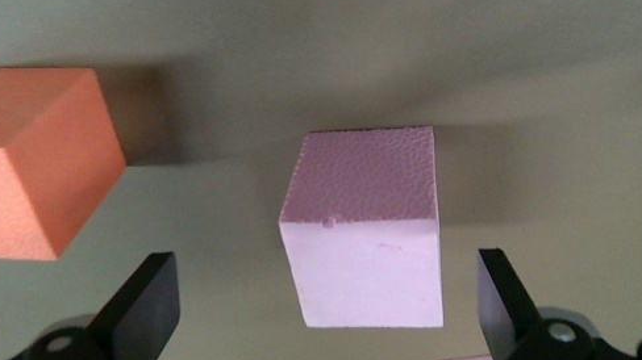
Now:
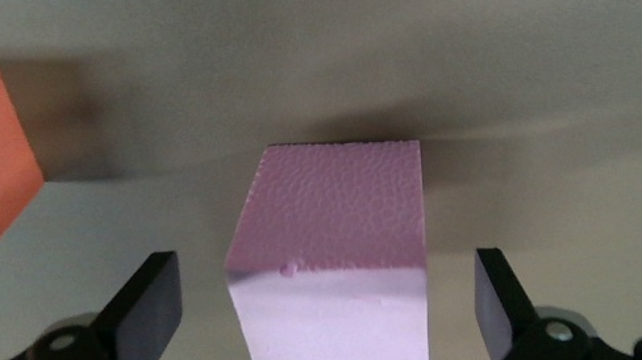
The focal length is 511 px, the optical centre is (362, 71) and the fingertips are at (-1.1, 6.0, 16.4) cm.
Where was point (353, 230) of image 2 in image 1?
[379, 193]
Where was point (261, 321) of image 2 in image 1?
[307, 267]
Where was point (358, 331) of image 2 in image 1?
[384, 270]
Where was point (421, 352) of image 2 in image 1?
[435, 293]
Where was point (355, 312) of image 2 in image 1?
[381, 257]
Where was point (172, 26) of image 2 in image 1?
[233, 37]
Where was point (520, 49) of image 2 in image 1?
[511, 49]
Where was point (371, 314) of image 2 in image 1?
[394, 259]
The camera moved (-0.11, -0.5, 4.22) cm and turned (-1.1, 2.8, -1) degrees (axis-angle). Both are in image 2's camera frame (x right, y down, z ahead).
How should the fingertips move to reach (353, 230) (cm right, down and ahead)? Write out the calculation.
Match in image 1: (379, 193)
Lens distortion: small
Without the rotation = (379, 193) rotated by (1.1, -2.8, 1) degrees = (352, 183)
Disparity in y = 183 - 230 = -47 px
Pixels from centre = 183 - 71 = 112 px
Depth = (focal length * move down - pixels from centre * move ahead) / disparity = (511 * (-0.5) - 112 * 4.22) / (-47) = (-255.5 - 472.64) / (-47) = -728.14 / (-47) = 15.5 cm
Right of the camera = (x - centre x) * depth / focal length = (353 - 362) * 15.5 / 511 = -0.3 cm
Down from the camera = (y - centre y) * depth / focal length = (230 - 71) * 15.5 / 511 = 4.8 cm
From the fingertips = (right, down, depth) - fingertips = (-0.3, 4.8, 15.5) - (-1.1, 6.0, 16.4) = (0.8, -1.2, -0.9) cm
Between the fingers? maybe
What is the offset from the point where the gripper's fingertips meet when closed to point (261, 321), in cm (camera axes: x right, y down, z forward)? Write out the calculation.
Match in image 1: (307, 267)
Lens distortion: small
Without the rotation = (307, 267) rotated by (1.1, -2.8, 1) degrees = (279, 256)
Disparity in y = 256 - 321 = -65 px
Pixels from centre = 256 - 71 = 185 px
Depth = (focal length * move down - pixels from centre * move ahead) / disparity = (511 * (-0.5) - 185 * 4.22) / (-65) = (-255.5 - 780.7) / (-65) = -1036.2 / (-65) = 15.9 cm
Right of the camera = (x - centre x) * depth / focal length = (261 - 362) * 15.9 / 511 = -3.1 cm
Down from the camera = (y - centre y) * depth / focal length = (321 - 71) * 15.9 / 511 = 7.8 cm
From the fingertips = (right, down, depth) - fingertips = (-3.1, 7.8, 15.9) - (-1.1, 6.0, 16.4) = (-2.0, 1.8, -0.5) cm
Between the fingers? no
